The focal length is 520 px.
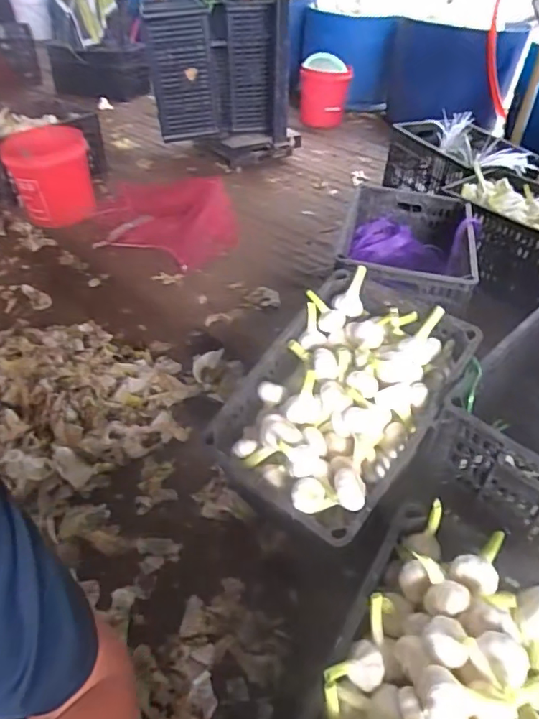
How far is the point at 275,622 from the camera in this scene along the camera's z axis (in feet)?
2.769

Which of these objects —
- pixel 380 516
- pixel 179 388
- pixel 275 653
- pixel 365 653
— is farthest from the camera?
pixel 179 388

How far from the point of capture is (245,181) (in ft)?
6.008

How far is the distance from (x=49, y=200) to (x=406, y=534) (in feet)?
4.173

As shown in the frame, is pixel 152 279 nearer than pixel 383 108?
Yes

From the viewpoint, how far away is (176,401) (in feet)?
3.883

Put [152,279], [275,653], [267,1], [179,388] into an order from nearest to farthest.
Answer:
[275,653] < [179,388] < [152,279] < [267,1]

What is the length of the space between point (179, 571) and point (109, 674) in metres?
0.600

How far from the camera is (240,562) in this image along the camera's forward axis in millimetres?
918

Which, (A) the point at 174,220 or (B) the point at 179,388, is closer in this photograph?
(B) the point at 179,388

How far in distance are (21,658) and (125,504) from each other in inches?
29.30

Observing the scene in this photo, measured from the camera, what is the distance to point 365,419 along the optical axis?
847 mm

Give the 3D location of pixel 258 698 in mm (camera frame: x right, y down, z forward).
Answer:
(-17, 499, 764)

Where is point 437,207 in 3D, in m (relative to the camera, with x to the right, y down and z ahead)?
(0.430, -0.388, 1.333)

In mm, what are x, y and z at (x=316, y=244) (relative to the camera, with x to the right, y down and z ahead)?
(139, -338, 1525)

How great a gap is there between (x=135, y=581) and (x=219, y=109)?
5.045ft

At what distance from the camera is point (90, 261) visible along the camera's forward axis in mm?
1489

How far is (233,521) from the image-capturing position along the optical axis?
969 millimetres

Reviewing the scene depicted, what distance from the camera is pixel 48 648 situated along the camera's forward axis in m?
0.287

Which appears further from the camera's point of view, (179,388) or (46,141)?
(46,141)

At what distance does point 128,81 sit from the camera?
2335mm

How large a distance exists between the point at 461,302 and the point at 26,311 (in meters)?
1.101

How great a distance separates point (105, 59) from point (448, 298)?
199.4cm
